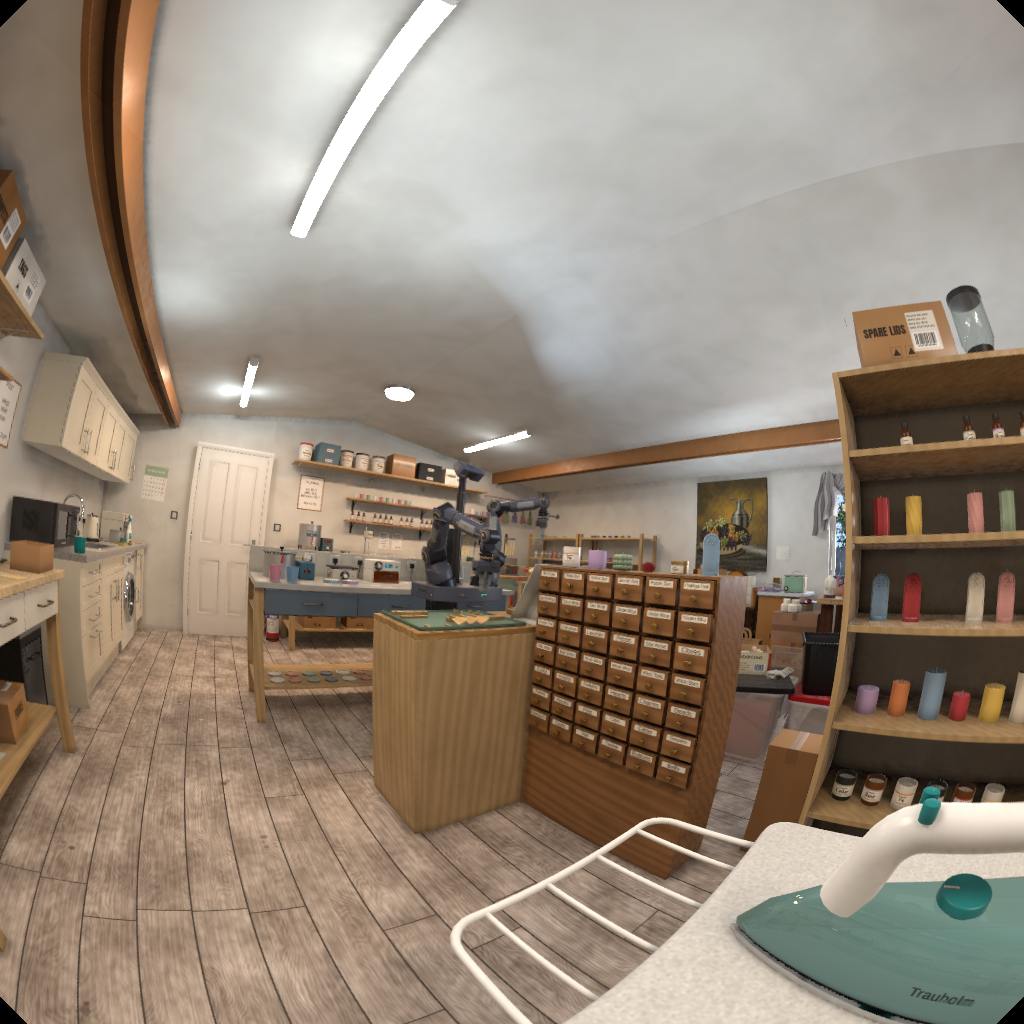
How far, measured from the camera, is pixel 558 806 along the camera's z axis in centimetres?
148.1

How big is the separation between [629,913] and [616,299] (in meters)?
2.789

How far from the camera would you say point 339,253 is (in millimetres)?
1628

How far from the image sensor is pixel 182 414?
3.571m

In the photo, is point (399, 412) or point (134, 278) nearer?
point (134, 278)

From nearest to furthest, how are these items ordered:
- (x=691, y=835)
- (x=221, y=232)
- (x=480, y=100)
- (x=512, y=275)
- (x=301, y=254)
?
(x=480, y=100)
(x=691, y=835)
(x=221, y=232)
(x=301, y=254)
(x=512, y=275)

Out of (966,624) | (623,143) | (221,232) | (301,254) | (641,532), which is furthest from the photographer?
(641,532)

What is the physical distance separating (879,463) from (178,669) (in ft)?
13.940

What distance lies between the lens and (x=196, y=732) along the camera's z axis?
1.669 meters

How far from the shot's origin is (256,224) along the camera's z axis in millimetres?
1271

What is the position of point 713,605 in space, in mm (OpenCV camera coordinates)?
(597, 277, 1144)

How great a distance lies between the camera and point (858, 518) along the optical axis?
1.053m

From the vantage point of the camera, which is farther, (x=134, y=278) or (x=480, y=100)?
(x=134, y=278)

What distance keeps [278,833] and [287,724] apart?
1106mm

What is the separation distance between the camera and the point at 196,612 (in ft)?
11.614

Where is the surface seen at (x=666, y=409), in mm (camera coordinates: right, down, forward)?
(1282, -851, 3302)

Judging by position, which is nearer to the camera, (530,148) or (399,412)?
(530,148)

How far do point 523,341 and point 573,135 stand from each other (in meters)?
1.747

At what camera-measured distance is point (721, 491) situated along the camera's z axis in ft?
14.469

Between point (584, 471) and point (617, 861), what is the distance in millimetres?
4202

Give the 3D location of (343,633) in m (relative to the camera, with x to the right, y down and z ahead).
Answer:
(-2.024, 1.459, 4.694)

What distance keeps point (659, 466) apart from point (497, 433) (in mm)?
1873

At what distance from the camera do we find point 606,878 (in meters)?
1.084
